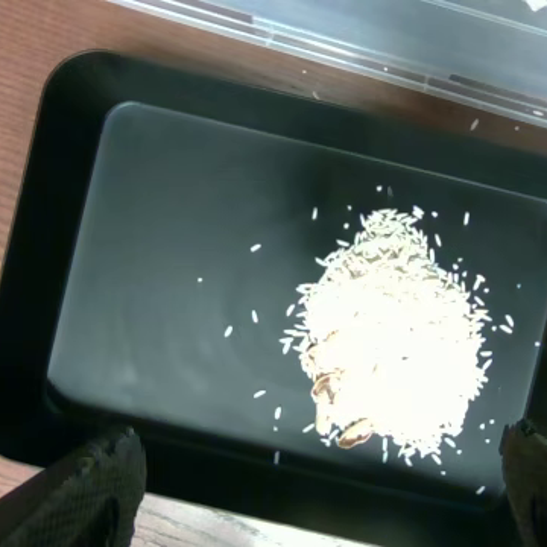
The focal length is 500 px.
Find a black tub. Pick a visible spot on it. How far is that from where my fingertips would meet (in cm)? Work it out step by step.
Where the fingertips would meet: pixel (313, 449), depth ~ 9.5 cm
Black tub: pixel (187, 166), depth ~ 25.3 cm
Ahead = object depth - fingertip depth = 25.3 - 9.5 = 15.8 cm
Right of the fingertips ~ -6.6 cm
Down from the fingertips ~ -8.9 cm
Straight-line distance = sqrt(ahead**2 + right**2 + down**2) = sqrt(15.8**2 + (-6.6)**2 + (-8.9)**2) = 19.3 cm
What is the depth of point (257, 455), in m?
0.256
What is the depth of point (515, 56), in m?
0.215
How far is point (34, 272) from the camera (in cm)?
23.1
